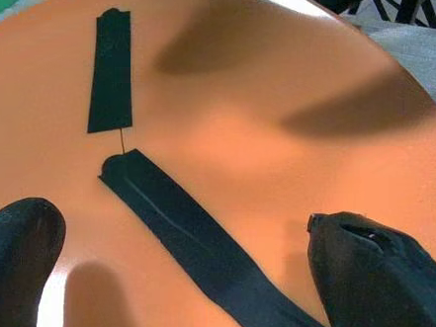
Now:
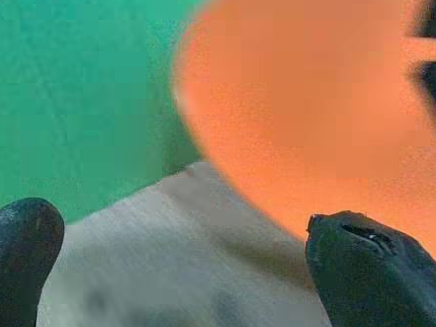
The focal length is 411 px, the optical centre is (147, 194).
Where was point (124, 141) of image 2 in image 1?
out of view
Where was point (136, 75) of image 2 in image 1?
out of view
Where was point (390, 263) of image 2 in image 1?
on the gripper
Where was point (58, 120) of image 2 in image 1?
out of view
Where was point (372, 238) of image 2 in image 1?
on the gripper
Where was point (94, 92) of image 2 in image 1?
out of view
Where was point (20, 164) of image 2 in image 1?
out of view
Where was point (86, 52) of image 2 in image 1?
out of view
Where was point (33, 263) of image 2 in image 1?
on the gripper
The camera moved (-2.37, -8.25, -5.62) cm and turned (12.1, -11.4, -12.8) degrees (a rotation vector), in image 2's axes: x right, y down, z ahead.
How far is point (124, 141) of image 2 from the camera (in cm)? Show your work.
In image 1: out of view, so can't triangulate
Depth ≈ 35.2 cm
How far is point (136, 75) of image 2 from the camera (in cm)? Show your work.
In image 1: out of view, so can't triangulate
Depth ≈ 33.3 cm
